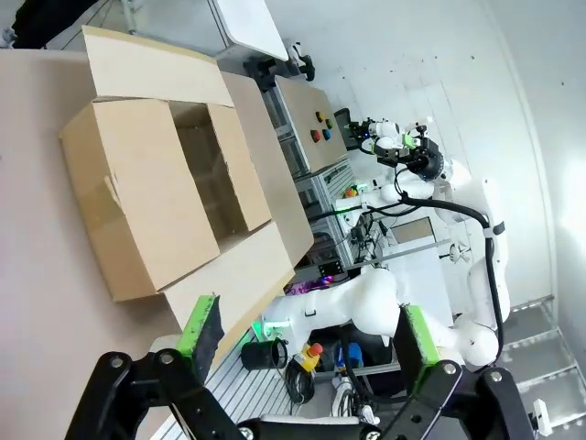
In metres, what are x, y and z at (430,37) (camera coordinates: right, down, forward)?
(1.490, -2.271, 3.079)

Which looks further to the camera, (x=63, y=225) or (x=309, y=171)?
(x=309, y=171)

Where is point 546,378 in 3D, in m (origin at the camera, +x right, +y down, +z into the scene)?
(2.813, 1.606, 2.781)

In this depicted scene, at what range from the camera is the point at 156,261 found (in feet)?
1.253

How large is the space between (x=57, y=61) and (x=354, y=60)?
3695 millimetres

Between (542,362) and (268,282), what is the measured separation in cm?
401.4

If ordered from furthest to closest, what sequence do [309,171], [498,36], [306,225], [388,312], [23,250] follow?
1. [498,36]
2. [309,171]
3. [306,225]
4. [388,312]
5. [23,250]

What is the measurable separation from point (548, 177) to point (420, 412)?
420.3cm

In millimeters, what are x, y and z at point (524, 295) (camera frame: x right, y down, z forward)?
(3012, 783, 3685)

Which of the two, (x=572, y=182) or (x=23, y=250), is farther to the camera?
(x=572, y=182)

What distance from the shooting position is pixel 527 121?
303.9 centimetres

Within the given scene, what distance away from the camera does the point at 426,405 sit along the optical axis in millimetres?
78

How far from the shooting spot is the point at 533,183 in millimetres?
3251

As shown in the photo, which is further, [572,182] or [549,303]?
[549,303]

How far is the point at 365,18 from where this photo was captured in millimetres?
3187

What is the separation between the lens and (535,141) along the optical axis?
3.067 meters

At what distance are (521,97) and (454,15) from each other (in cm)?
121.7

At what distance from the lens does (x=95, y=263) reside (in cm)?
41.3

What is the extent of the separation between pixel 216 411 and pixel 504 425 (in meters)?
0.079

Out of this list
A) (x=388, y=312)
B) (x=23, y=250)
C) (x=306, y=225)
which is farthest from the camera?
(x=306, y=225)

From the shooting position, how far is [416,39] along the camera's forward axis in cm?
314.8

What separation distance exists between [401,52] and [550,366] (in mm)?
4054

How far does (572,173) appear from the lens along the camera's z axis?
8.107ft
